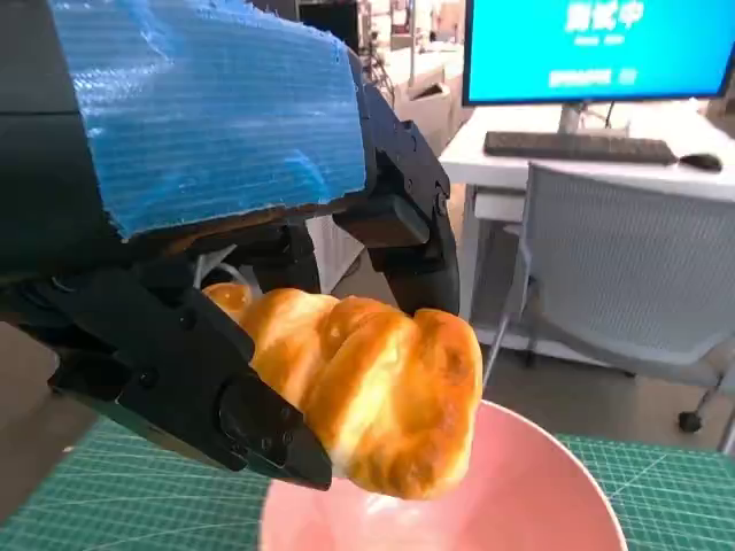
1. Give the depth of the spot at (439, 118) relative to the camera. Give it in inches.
96.6 in
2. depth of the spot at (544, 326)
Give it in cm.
97.8 cm
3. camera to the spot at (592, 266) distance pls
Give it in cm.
84.1 cm
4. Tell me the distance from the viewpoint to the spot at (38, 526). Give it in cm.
34.4 cm
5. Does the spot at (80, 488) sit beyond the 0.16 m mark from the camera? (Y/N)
Y
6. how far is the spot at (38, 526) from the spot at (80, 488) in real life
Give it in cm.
3.5 cm
